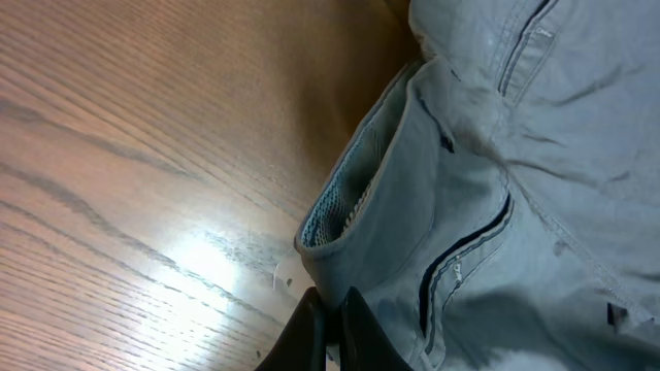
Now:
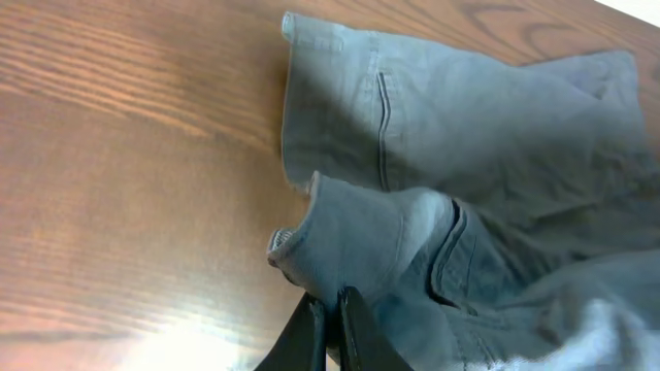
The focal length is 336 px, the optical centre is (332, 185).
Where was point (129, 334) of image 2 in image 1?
[198, 177]
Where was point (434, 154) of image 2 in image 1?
[580, 94]
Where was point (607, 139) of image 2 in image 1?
out of view
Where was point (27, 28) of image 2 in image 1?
out of view
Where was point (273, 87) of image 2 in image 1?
out of view
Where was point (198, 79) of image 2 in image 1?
out of view
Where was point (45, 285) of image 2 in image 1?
[127, 97]
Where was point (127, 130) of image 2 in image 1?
out of view
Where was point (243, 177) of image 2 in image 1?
[358, 47]
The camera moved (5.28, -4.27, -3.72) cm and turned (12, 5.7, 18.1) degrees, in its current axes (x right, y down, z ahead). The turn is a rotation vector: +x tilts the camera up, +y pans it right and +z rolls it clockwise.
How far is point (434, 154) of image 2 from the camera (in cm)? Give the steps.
In image 1: (580, 94)
Lens distortion: small
Corrected for the turn = (580, 94) rotated by (-12, -5.7, -18.1) degrees = (496, 110)
Disparity in x = 496 - 434 = 62 px
Pixels from centre = 496 - 332 = 164 px
Depth = (focal length · move right - pixels from centre · move ahead) / disparity = (336 · 5.28 - 164 · (-3.72)) / 62 = (1774.08 - (-610.08)) / 62 = 2384.16 / 62 = 38.5 cm
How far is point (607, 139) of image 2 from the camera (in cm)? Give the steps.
In image 1: out of view, so can't triangulate
Depth by eye ≈ 44.3 cm
